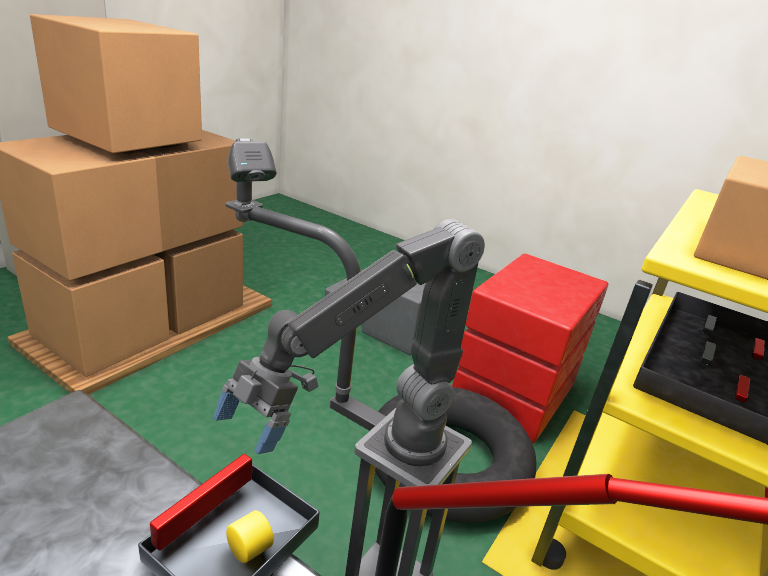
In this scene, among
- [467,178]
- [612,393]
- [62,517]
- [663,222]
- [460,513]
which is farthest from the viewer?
[467,178]

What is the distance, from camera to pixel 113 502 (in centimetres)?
107.6

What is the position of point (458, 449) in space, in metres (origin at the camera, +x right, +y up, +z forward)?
(0.159, -0.345, 1.166)

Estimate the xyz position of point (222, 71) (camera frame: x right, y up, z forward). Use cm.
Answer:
(-123.9, 166.1, 418.7)

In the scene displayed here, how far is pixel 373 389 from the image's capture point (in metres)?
2.754

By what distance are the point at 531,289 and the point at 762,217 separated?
122.7 centimetres

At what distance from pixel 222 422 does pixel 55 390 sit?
2.580 feet

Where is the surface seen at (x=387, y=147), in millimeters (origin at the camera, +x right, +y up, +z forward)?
(28, 1116, 4334)

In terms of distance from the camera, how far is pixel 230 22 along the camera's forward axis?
409.1 centimetres

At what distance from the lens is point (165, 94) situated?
232.4 cm

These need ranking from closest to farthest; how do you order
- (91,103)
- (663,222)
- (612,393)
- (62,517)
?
(62,517), (612,393), (91,103), (663,222)

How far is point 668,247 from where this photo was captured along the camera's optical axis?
1495 mm

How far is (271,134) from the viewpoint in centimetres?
484.5

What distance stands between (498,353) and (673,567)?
1.042m

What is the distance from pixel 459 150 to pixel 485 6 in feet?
3.091

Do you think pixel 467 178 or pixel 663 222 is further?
pixel 467 178

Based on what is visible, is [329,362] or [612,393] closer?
[612,393]

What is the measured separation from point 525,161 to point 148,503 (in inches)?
129.33

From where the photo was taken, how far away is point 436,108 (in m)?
3.985

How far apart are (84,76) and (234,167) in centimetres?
153.1

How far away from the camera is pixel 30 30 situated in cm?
274.4

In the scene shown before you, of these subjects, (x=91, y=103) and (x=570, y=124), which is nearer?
(x=91, y=103)

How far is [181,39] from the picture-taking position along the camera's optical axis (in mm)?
2294
